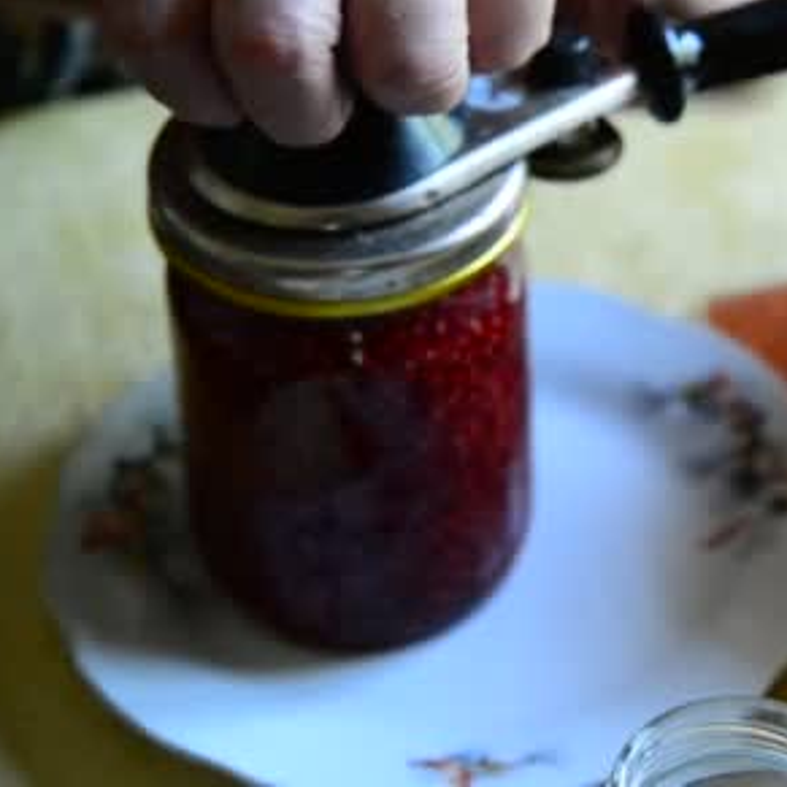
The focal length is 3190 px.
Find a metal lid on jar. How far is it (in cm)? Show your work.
Position in the image: (334, 212)
Edge pixels: (150, 215), (523, 209)
Apparent span = sqrt((523 - 150)^2 + (215 - 209)^2) = 373 px
Physical span: about 8.5 cm
Distance = focal length * physical span / apparent span = 3190 * 8.5 / 373 = 72.7 cm
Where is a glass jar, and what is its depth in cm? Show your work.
Position in the image: (347, 379)
Edge pixels: (309, 152), (390, 645)
Apparent span = sqrt((390 - 309)^2 + (645 - 152)^2) = 500 px
Physical span: about 11.9 cm
Distance = focal length * physical span / apparent span = 3190 * 11.9 / 500 = 75.9 cm
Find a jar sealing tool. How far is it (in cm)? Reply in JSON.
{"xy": [593, 93], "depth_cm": 75.4}
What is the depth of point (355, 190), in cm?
72.3
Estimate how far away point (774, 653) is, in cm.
79.5
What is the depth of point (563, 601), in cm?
82.1
